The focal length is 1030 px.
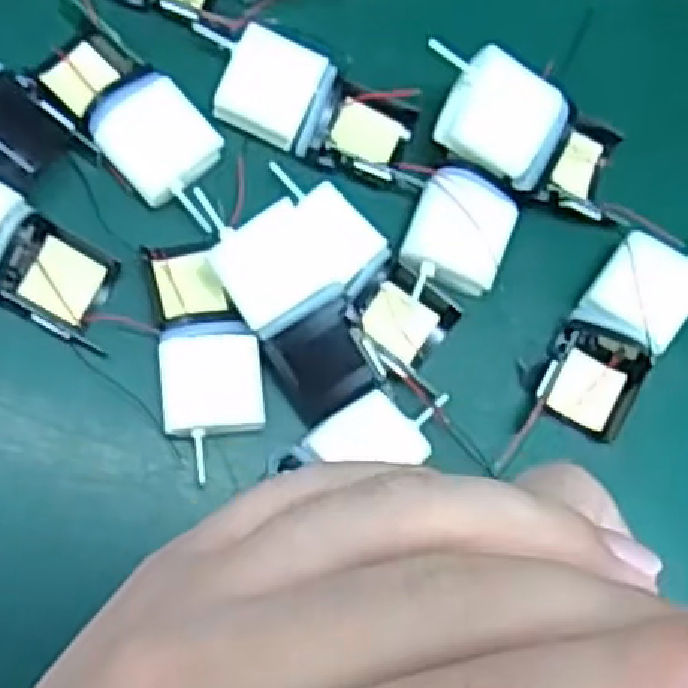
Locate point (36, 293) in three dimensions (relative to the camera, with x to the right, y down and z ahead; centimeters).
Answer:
(-11.6, -1.8, 38.6)

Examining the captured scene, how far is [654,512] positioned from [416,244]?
13.9 centimetres

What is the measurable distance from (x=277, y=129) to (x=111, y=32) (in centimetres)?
7.3

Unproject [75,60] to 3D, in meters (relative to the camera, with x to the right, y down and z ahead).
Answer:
(-0.105, -0.109, 0.410)

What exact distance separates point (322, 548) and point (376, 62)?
11.69 inches

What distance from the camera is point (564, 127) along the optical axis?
400 millimetres

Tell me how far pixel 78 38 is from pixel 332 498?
11.54 inches

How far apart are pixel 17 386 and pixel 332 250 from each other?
129mm

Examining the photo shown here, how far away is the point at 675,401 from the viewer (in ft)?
1.35

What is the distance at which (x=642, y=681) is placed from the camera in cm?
13.2

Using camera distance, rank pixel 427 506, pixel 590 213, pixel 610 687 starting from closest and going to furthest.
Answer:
pixel 610 687 < pixel 427 506 < pixel 590 213

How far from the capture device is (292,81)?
1.334 feet

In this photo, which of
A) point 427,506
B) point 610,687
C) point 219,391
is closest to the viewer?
point 610,687

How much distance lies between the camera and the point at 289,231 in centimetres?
38.1

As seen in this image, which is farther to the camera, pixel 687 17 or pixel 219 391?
pixel 687 17

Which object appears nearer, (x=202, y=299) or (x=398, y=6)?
(x=202, y=299)

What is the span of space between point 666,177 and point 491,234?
0.08 meters

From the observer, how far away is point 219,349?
0.38 metres

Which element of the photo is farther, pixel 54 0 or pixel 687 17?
pixel 687 17

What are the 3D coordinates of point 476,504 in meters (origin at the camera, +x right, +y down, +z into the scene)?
(0.023, 0.028, 0.178)

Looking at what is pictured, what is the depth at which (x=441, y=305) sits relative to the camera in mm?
410

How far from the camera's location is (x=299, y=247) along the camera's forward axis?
0.38m

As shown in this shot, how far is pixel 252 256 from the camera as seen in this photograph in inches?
14.83
